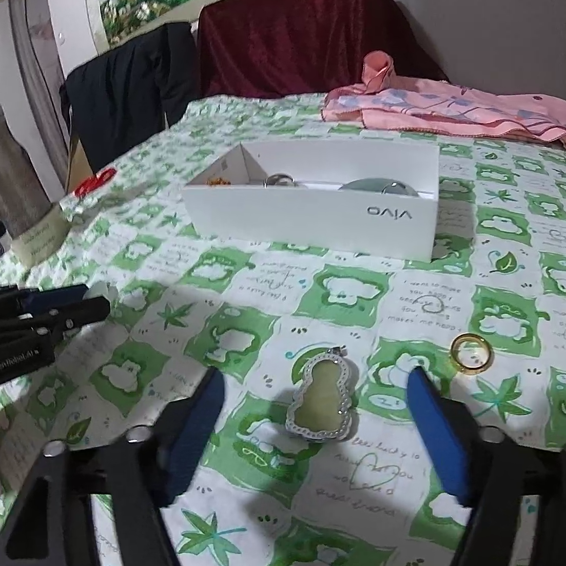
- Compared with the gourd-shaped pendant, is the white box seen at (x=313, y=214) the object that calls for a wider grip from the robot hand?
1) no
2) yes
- 2) yes
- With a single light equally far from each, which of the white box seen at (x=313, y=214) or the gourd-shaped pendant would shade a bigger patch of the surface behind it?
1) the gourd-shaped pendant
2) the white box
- 2) the white box
